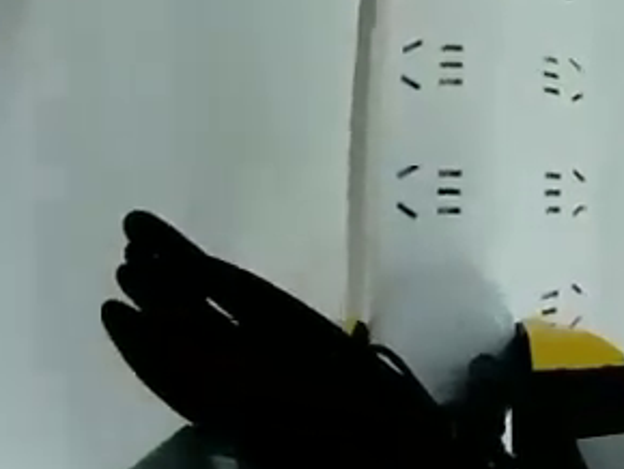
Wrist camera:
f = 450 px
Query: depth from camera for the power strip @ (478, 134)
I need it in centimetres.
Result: 14.8 cm
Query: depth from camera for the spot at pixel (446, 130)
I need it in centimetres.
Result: 15.0 cm
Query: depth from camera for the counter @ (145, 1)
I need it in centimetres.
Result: 17.9 cm
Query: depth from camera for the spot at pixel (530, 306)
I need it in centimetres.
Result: 15.2 cm
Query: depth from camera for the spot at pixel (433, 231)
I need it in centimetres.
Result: 15.3 cm
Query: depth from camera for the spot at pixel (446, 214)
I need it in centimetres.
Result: 15.2 cm
